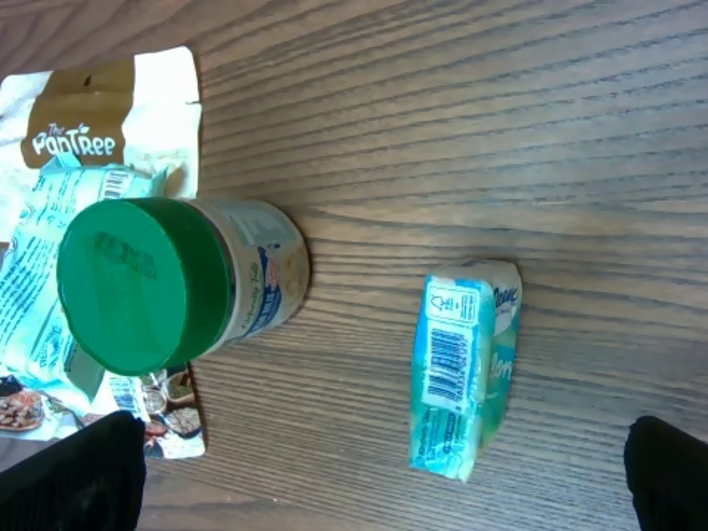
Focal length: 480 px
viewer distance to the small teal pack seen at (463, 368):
0.162 m
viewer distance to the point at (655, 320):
0.177 m
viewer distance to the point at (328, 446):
0.252 m
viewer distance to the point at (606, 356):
0.187 m
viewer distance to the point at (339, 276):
0.237 m
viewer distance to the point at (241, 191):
0.257 m
